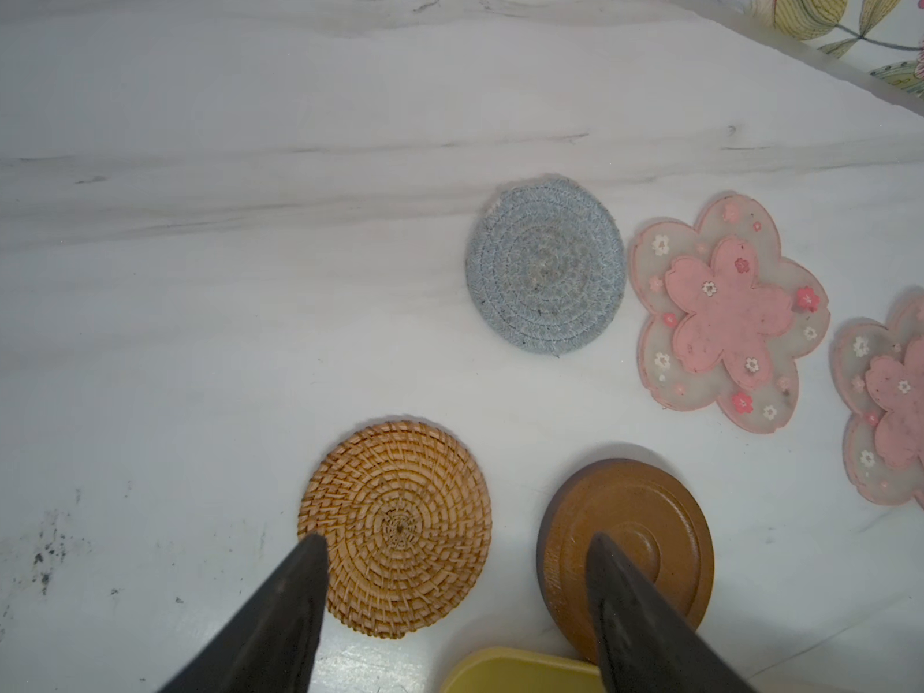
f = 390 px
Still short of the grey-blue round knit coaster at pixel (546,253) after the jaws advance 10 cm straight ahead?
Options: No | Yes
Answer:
Yes
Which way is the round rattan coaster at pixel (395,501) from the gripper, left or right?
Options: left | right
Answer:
left
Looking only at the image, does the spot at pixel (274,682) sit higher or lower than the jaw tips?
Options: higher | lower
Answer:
lower
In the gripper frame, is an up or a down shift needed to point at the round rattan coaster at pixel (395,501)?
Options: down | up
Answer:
down
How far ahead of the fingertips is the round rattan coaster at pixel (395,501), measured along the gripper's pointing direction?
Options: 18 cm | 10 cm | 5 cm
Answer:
10 cm
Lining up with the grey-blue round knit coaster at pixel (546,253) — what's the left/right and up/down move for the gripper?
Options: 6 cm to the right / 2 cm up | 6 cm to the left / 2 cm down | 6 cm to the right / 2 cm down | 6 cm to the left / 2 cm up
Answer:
6 cm to the right / 2 cm up
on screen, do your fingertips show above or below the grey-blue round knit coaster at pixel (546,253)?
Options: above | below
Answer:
below
